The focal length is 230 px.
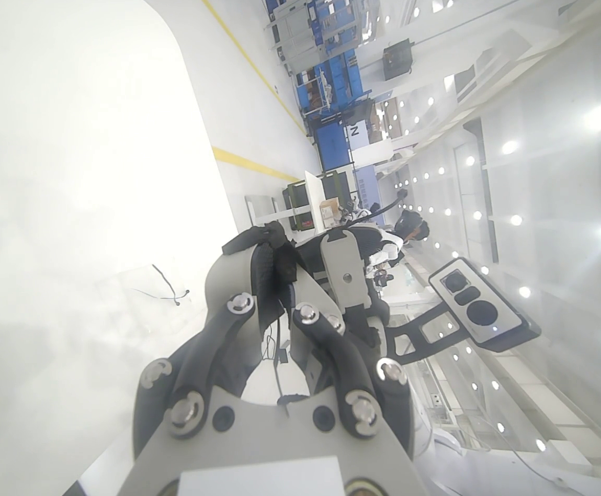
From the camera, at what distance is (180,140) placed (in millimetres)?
415

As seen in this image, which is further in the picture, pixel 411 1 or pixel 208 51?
pixel 411 1

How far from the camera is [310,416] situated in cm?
6.1

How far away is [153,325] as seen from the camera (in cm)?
28.7

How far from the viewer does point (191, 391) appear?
0.199 ft

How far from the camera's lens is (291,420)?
5.9 cm

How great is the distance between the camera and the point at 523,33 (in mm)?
4434

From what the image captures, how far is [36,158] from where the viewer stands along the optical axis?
0.204 metres

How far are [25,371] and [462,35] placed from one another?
6.759 metres

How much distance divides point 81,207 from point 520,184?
6305 millimetres

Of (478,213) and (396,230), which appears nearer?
(396,230)

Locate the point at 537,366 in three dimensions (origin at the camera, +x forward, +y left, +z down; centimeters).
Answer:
(478.9, -441.7, 224.1)

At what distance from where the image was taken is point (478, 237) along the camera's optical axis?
580.0 cm

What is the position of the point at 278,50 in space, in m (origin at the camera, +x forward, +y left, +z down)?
(4.483, 0.451, -3.733)

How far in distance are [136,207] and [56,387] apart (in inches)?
8.38

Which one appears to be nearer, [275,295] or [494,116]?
[275,295]

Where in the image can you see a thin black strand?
(278,354)

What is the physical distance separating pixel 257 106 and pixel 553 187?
15.952ft
